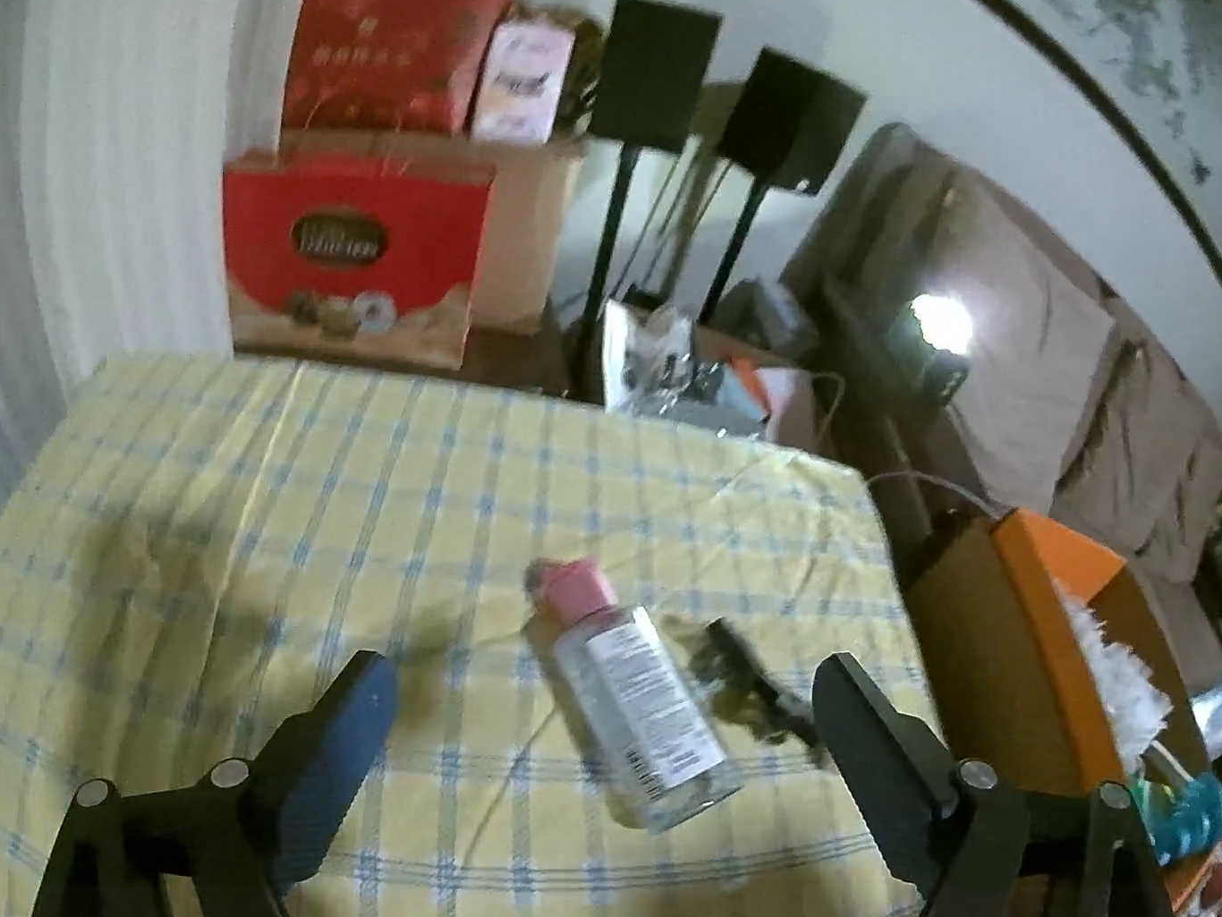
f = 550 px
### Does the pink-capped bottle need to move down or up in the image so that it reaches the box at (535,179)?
up

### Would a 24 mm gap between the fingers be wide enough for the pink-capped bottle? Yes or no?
no

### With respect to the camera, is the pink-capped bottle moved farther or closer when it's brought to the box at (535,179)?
farther

